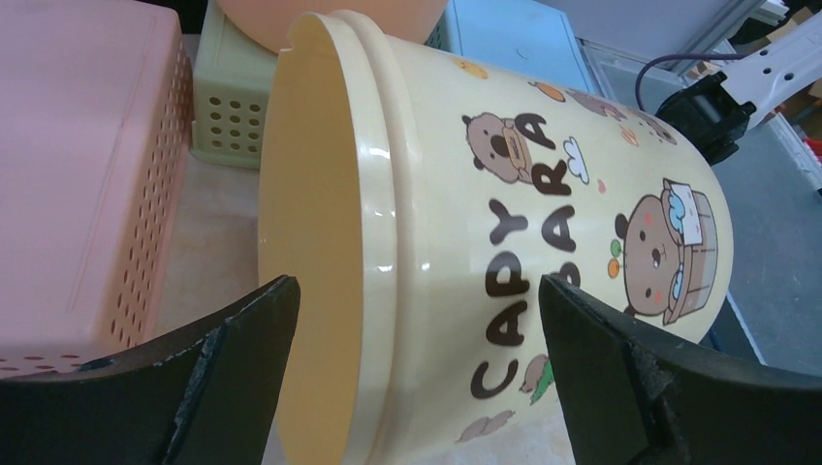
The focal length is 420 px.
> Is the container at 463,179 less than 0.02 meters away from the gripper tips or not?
No.
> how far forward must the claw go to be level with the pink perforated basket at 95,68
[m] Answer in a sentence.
In the gripper's forward direction, the gap from the tips to the pink perforated basket measures 0.180 meters.
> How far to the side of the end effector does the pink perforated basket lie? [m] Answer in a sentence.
With respect to the gripper tips, the lateral displacement of the pink perforated basket is 0.216 meters to the left.
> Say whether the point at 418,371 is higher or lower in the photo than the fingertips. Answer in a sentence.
In the photo, the point at 418,371 appears lower than the fingertips.
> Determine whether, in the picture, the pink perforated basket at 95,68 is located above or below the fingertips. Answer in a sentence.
In the picture, the pink perforated basket at 95,68 is above the fingertips.
